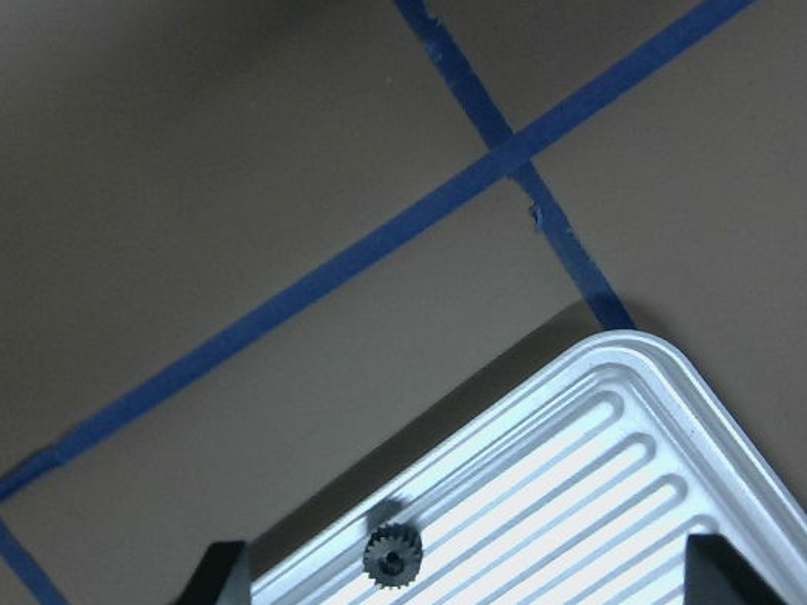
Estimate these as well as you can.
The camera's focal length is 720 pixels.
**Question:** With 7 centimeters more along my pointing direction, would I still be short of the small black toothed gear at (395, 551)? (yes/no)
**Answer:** yes

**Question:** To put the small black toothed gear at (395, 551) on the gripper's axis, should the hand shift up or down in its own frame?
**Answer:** down

